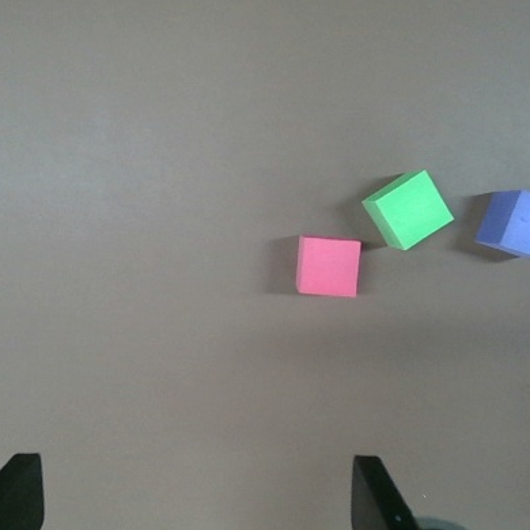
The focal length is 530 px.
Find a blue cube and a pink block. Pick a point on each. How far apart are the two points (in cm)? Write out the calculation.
Blue cube: pixel (526, 223), depth ≈ 54.5 cm
Pink block: pixel (326, 260), depth ≈ 55.7 cm
Difference in the image plane ≈ 21.0 cm
Depth difference = 55.7 - 54.5 = 1.2 cm
Straight-line distance = sqrt(difference in the image plane^2 + depth difference^2) = sqrt(21.0^2 + 1.2^2) = 21.0 cm
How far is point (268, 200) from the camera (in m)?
0.61
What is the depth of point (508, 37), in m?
0.58
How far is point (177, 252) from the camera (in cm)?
61.7
